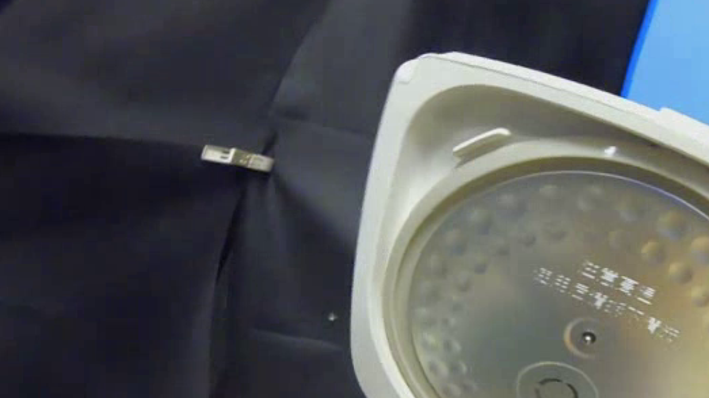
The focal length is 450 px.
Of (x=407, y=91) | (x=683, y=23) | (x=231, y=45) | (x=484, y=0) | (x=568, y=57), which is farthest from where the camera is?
(x=231, y=45)

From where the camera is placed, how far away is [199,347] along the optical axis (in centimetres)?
65.8

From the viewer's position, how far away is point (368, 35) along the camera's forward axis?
1.812 feet

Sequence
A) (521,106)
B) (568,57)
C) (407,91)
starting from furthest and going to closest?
1. (568,57)
2. (407,91)
3. (521,106)

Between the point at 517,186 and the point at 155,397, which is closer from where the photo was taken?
the point at 517,186

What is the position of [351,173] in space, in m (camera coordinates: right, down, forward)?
(-0.005, -0.037, 0.568)

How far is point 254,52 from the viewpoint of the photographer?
59.3cm

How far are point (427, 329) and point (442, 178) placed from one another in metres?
0.086

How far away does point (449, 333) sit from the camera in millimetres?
196

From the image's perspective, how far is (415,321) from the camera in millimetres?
207

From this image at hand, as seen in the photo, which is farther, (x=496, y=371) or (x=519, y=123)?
(x=496, y=371)

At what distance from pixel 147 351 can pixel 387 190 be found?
1.964 ft

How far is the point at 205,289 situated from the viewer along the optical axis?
65.1 centimetres

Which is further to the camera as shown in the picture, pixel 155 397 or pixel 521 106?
pixel 155 397

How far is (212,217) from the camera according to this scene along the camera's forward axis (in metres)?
0.633

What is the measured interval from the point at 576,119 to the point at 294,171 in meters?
0.505

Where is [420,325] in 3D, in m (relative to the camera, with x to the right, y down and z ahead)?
(0.032, 0.071, 0.206)

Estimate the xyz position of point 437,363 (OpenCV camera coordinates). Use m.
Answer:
(0.039, 0.094, 0.205)

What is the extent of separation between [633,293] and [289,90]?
584 mm

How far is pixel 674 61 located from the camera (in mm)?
244

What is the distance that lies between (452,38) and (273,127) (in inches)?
12.00

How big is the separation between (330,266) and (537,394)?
42.5 cm

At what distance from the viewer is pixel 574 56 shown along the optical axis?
0.320 metres
